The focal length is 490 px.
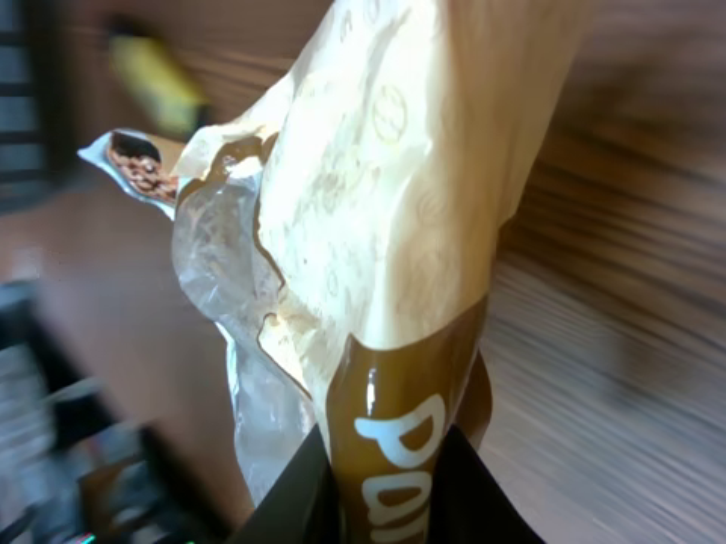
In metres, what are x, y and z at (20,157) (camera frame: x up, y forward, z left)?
(0.092, 0.412, 0.276)

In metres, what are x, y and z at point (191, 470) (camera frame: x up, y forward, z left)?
(-0.178, 0.450, 0.153)

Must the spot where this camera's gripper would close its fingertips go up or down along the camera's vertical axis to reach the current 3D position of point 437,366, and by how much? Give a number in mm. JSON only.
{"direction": "up", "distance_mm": 21}

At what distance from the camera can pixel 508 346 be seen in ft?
0.573

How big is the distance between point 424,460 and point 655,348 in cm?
10.2

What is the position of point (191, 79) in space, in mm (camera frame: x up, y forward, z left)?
(111, 287, 98)

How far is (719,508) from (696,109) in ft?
0.371

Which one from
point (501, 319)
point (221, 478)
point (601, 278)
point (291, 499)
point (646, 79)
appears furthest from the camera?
point (221, 478)

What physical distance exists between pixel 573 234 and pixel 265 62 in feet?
0.549

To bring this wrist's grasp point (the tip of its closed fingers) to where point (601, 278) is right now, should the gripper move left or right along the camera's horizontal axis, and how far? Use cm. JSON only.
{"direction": "right", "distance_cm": 6.6}

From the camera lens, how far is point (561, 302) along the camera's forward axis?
6.15 inches

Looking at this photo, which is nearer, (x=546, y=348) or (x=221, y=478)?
(x=546, y=348)

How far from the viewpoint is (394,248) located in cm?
6.6

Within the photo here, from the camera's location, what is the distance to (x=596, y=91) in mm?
133

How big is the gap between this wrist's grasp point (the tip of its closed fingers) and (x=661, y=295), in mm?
92

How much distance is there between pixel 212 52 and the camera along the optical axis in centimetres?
26.6

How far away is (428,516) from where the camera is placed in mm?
74

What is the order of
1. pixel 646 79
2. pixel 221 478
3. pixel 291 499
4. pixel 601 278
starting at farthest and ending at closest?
pixel 221 478 → pixel 601 278 → pixel 646 79 → pixel 291 499

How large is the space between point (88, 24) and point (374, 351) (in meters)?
0.415

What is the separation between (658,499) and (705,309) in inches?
2.56

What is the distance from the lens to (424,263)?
6.6 cm

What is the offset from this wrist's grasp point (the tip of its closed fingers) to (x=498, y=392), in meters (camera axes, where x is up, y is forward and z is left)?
(-0.011, 0.088, -0.045)

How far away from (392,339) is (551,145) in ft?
0.353

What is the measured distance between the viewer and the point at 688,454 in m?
0.138

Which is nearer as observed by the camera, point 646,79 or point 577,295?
point 646,79

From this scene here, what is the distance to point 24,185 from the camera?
0.423 m
